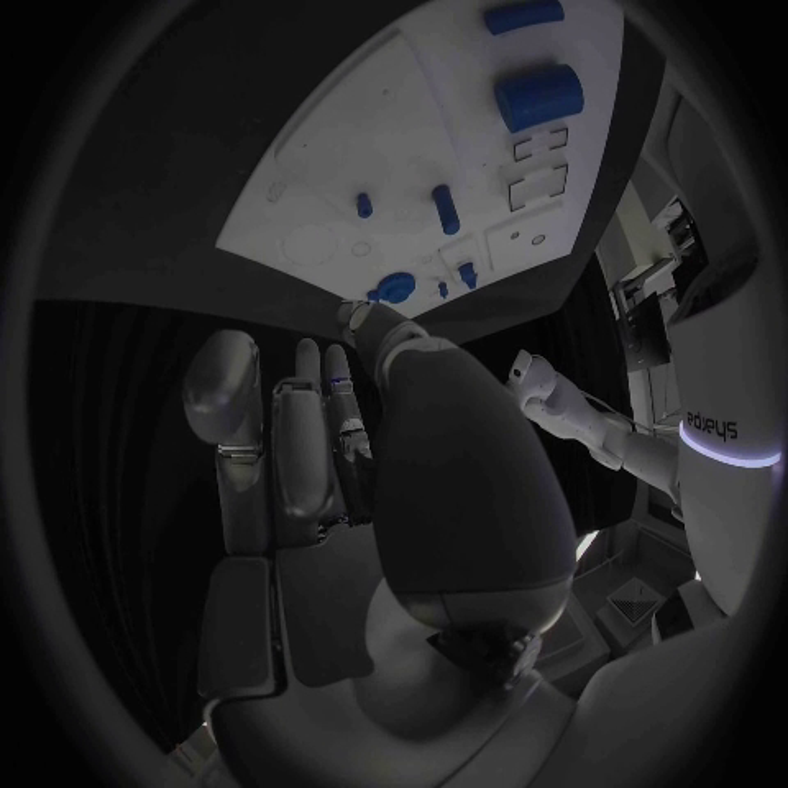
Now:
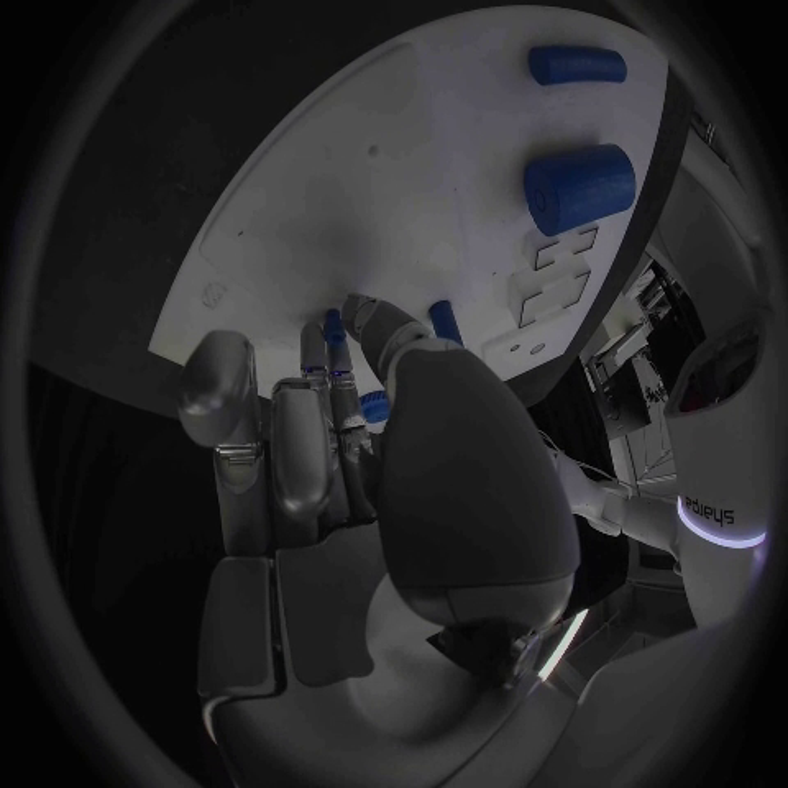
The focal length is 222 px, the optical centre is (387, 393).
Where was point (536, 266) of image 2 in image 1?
[515, 158]
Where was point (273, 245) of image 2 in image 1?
[325, 151]
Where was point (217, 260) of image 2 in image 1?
[287, 163]
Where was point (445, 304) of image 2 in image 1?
[445, 189]
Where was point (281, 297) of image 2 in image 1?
[328, 186]
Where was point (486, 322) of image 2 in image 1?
[485, 208]
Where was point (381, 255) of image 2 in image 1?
[394, 153]
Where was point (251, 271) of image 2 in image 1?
[309, 169]
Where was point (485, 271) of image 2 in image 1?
[475, 164]
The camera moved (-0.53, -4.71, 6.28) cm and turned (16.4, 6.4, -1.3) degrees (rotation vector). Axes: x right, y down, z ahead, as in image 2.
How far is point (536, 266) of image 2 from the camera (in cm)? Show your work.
Match in image 1: (515, 158)
Lens distortion: too large to triangulate
Depth ≈ 12.7 cm
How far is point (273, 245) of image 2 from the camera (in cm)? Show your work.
Match in image 1: (325, 151)
Lens distortion: too large to triangulate
Depth ≈ 8.2 cm
